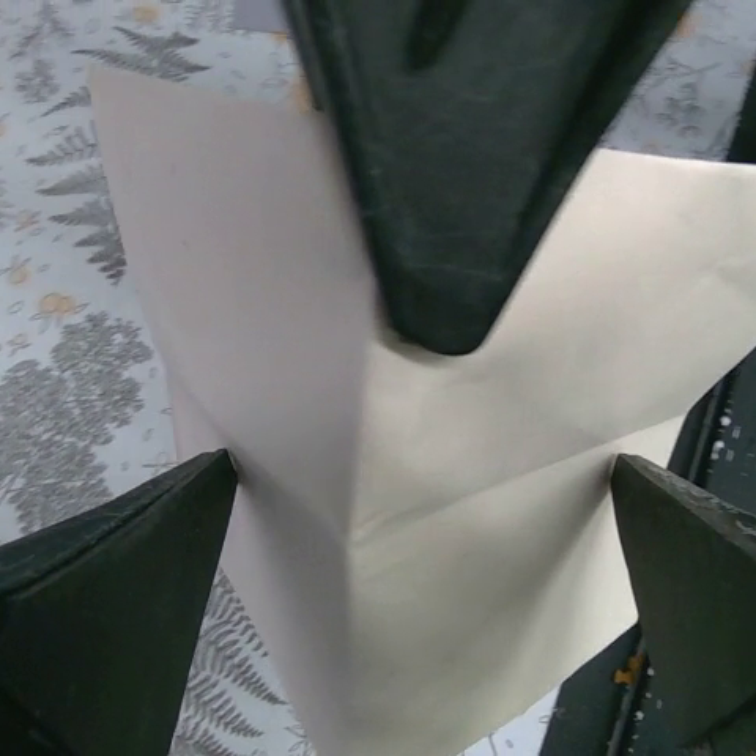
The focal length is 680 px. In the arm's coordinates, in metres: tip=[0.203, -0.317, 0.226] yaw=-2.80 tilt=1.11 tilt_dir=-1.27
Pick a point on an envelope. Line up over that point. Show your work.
Envelope: at (422, 559)
Where the gripper would land: (418, 470)
Gap right in the picture ≈ 0.000 m
Gap up in the picture ≈ -0.019 m
Picture right, in the arm's axes = (cos(yaw), sin(yaw)) = (cos(-2.80), sin(-2.80)) = (-0.942, -0.335)
Picture up, in the arm's axes = (-sin(yaw), cos(yaw)) = (0.335, -0.942)
Move = gap right × picture right + gap up × picture up = 0.000 × (-0.942, -0.335) + (-0.019) × (0.335, -0.942) = (-0.006, 0.018) m
Target = tip + move = (0.203, -0.317) + (-0.006, 0.018) = (0.197, -0.299) m
Length of the move = √((-0.006)² + 0.018²) = 0.019 m
Lined up already (within 0.02 m)? 0.019 < 0.02, so yes
